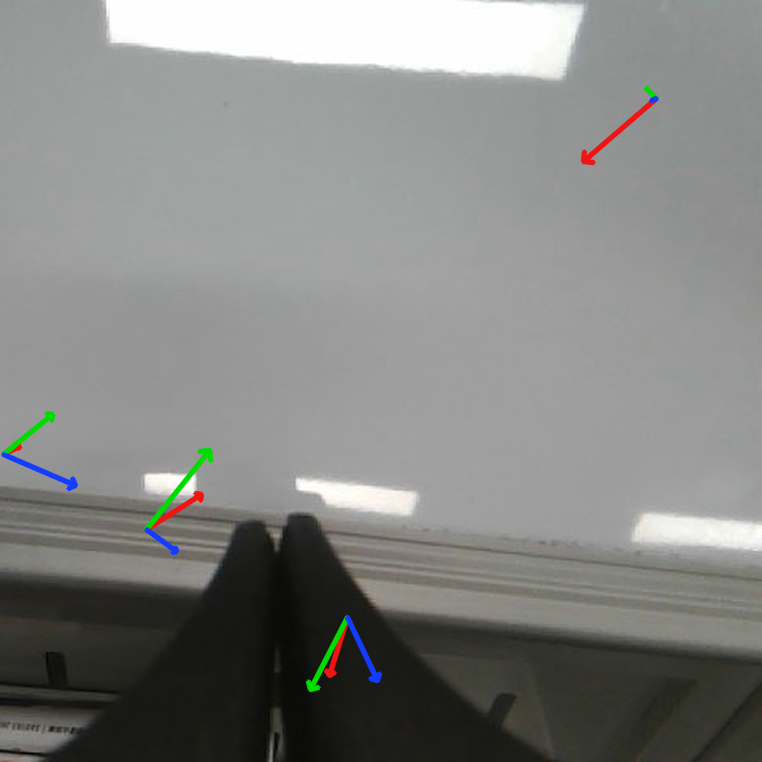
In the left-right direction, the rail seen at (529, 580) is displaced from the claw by two inches to the right.
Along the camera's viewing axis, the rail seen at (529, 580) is seven inches out.
